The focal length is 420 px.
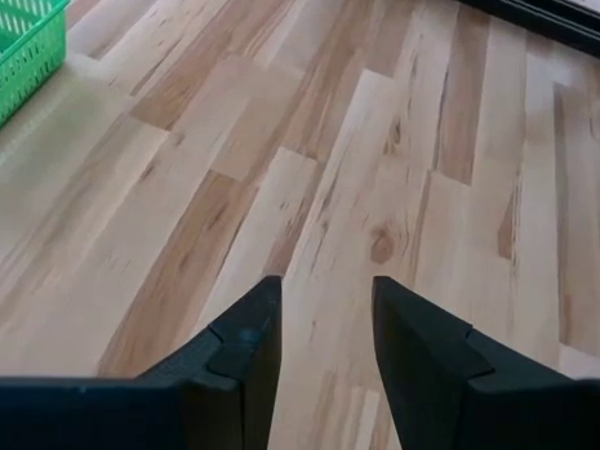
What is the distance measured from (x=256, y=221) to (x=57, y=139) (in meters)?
0.17

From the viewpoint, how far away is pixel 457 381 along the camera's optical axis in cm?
6.1

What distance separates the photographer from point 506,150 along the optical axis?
42.8 centimetres

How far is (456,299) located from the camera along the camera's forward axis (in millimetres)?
329

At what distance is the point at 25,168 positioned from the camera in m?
0.30

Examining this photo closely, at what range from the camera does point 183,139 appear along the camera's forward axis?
0.34 metres

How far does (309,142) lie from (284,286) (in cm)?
14.0

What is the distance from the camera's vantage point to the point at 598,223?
405mm

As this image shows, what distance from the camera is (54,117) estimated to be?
0.33m

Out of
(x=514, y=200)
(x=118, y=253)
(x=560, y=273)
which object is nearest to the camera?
(x=118, y=253)

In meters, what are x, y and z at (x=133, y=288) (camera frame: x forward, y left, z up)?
(0.278, 0.112, -0.042)

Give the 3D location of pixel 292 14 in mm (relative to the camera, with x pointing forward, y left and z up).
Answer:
(460, 9, 233)

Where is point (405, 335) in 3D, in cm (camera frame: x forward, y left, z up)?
(7.9, -2.0, -2.1)

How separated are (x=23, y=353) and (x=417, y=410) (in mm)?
255

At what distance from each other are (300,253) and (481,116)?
0.27 m

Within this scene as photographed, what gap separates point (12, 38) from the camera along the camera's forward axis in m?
0.35

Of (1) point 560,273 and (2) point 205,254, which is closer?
(2) point 205,254

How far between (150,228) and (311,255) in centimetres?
12.0

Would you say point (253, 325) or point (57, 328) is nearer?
point (253, 325)

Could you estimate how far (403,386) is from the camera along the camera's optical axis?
0.08 meters

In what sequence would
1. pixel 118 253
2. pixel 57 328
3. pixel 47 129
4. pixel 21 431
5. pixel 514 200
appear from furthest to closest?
pixel 514 200 > pixel 47 129 > pixel 118 253 > pixel 57 328 > pixel 21 431

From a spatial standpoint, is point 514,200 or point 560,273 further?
point 514,200

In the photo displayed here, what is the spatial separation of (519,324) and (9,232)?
0.38 metres
